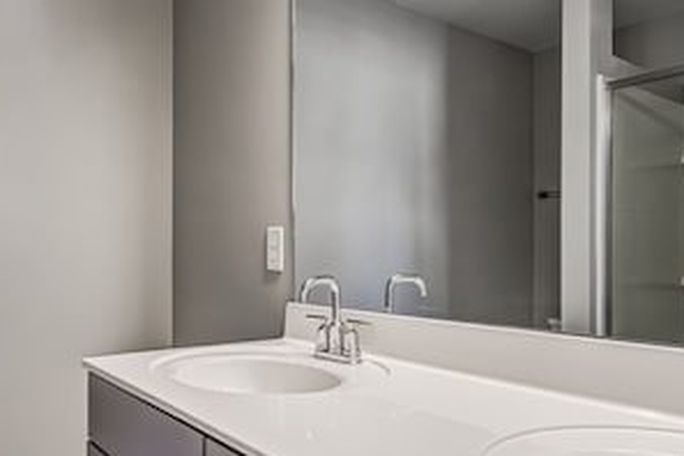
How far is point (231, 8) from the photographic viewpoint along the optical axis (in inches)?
80.1

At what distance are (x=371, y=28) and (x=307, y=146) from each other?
0.35 m

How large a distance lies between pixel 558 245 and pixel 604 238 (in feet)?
0.29

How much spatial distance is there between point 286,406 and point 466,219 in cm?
60

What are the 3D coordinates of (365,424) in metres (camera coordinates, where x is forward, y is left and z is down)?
(0.84, -0.03, 0.28)

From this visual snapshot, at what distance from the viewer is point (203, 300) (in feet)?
7.02

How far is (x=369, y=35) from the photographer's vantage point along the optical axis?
5.21ft

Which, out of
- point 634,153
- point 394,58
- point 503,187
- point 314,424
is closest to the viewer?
point 314,424

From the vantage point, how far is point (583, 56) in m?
1.09

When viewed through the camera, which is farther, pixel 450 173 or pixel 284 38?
pixel 284 38

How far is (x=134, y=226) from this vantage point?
225 cm

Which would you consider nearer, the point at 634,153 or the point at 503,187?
the point at 634,153

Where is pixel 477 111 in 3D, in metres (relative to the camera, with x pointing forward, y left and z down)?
(1.30, -0.28, -0.24)

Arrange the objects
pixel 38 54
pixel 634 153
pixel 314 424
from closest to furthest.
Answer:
1. pixel 314 424
2. pixel 634 153
3. pixel 38 54

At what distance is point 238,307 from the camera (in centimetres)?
196

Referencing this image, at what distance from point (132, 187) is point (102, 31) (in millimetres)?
551

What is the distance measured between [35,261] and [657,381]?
186 cm

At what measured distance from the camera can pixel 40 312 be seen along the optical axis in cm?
202

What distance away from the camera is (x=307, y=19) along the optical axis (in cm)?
172

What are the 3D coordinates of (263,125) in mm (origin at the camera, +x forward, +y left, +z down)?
(1869, 236, -302)

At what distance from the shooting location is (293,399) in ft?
3.24

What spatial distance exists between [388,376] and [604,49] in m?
0.71

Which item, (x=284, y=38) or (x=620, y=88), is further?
(x=284, y=38)
